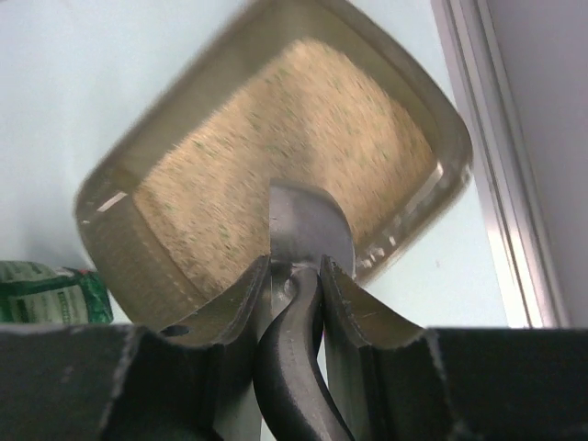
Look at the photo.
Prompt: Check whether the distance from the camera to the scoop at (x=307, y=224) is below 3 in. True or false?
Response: False.

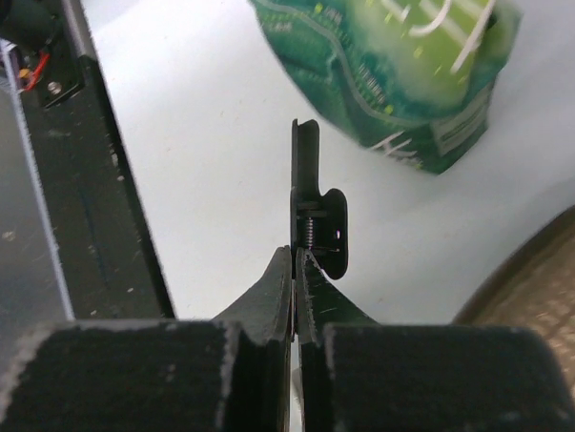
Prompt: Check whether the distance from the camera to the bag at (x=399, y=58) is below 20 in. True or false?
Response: True.

